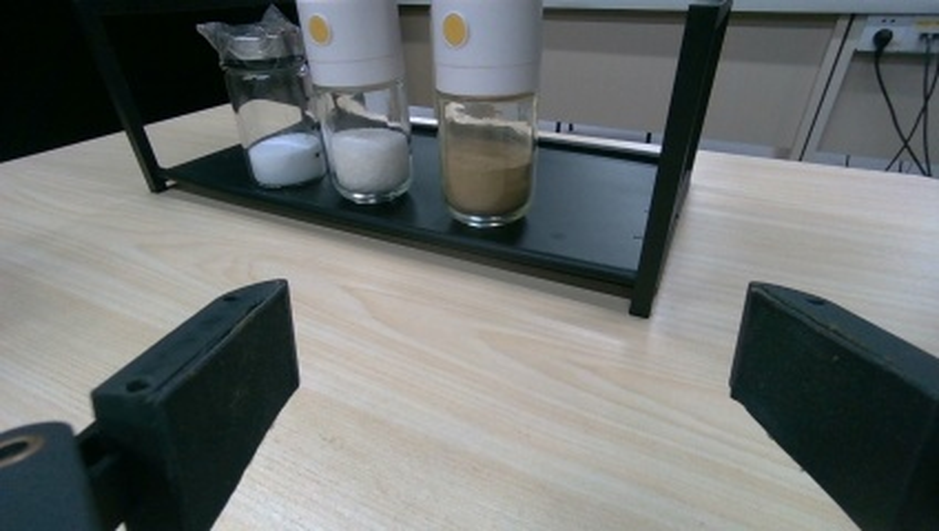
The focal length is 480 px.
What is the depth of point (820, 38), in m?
1.271
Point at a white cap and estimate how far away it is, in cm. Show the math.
Pixel: (483, 29)
Opposite edges: (435, 48), (539, 48)
Size in the image = 539 − 435 = 104 px
Physical size ≈ 5.5 cm
Depth = focal length × physical size / size in the image = 480 × 5.5 / 104 = 25.4 cm
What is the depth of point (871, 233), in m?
0.319
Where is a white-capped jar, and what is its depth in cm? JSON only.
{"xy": [351, 27], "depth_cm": 27.4}
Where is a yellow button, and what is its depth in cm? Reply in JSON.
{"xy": [455, 25], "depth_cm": 24.1}
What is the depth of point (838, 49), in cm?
125.5
